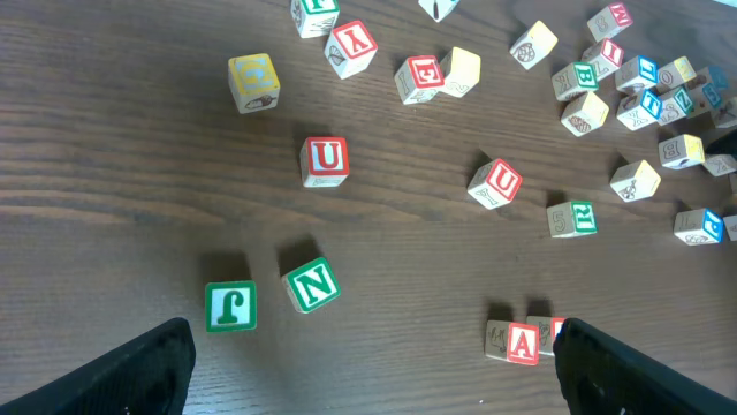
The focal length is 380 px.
**Viewing this image upside down (turned, not mirrored), which side of the cube at pixel (251, 74) is the red-edged block at pixel (523, 340) on, left or right?**
left

**Sorting by position in the frame with the highest in the image listed first, which of the red-edged block at pixel (523, 340) or the cube at pixel (251, 74) comes first?**
the cube

**Counting pixel columns from the left edge, does the red-edged block at pixel (523, 340) sit in a higher-numbered column than the cube at pixel (251, 74)?**
yes

